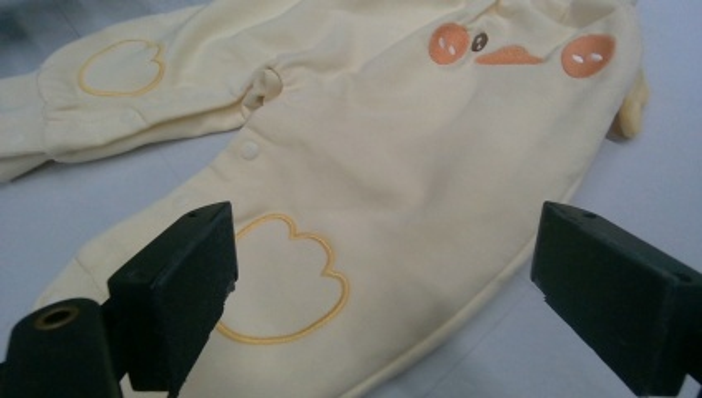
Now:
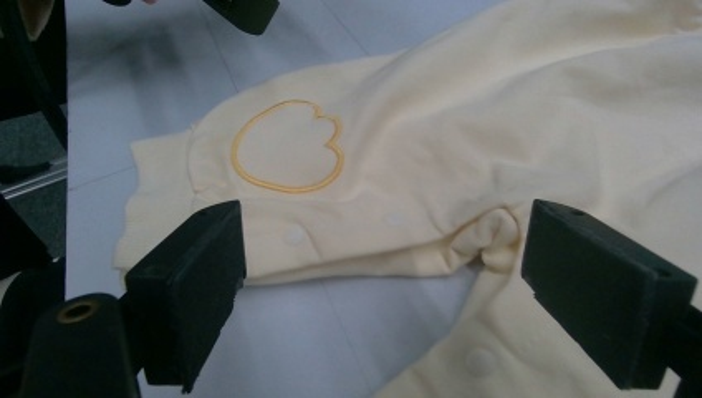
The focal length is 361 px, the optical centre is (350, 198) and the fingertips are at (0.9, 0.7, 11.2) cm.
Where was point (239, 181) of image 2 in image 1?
[85, 95]
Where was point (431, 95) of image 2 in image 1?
[235, 22]
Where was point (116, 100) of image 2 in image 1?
out of view
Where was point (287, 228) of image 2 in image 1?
[122, 112]
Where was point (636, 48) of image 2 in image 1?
out of view
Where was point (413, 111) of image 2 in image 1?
[220, 33]
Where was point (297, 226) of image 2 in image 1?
[130, 110]
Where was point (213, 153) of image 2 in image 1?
[61, 79]
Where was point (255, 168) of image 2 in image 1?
[98, 84]
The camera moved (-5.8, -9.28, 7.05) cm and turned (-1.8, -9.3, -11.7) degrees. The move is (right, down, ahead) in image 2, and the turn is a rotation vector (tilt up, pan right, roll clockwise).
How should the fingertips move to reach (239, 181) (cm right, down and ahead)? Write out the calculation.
In image 1: (85, 95)
Lens distortion: small
Without the rotation = (85, 95) rotated by (1.8, 9.3, 11.7) degrees = (188, 51)
Shift in y = 51 - 181 = -130 px
Pixels from centre = 51 - 198 = -147 px
Depth = (focal length × move down - pixels from centre × move ahead) / shift = (361 × (-9.28) - (-147) × 7.05) / (-130) = (-3350.08 - (-1036.35)) / (-130) = -2313.73 / (-130) = 17.8 cm
Right of the camera = (x - centre x) × depth / focal length = (239 - 350) × 17.8 / 361 = -5.5 cm
Down from the camera = (y - centre y) × depth / focal length = (181 - 198) × 17.8 / 361 = -0.8 cm
From the fingertips = (right, down, depth) - fingertips = (-5.5, -0.8, 17.8) - (0.9, 0.7, 11.2) = (-6.4, -1.5, 6.6) cm
Would closing now pinch that exact spot? no
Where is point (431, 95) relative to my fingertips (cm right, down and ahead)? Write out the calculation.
In image 1: (235, 22)
Lens distortion: small
Without the rotation = (235, 22) rotated by (1.8, 9.3, 11.7) degrees = (333, 0)
Shift in x = 333 - 431 = -98 px
Pixels from centre = 333 - 350 = -17 px
Depth = (focal length × move right - pixels from centre × move ahead) / shift = (361 × (-5.8) - (-17) × 7.05) / (-98) = (-2093.8 - (-119.85)) / (-98) = -1973.95 / (-98) = 20.1 cm
Right of the camera = (x - centre x) × depth / focal length = (431 - 350) × 20.1 / 361 = 4.5 cm
Down from the camera = (y - centre y) × depth / focal length = (95 - 198) × 20.1 / 361 = -5.7 cm
From the fingertips = (right, down, depth) - fingertips = (4.5, -5.7, 20.1) - (0.9, 0.7, 11.2) = (3.6, -6.4, 8.9) cm
Would closing now pinch that exact spot? no
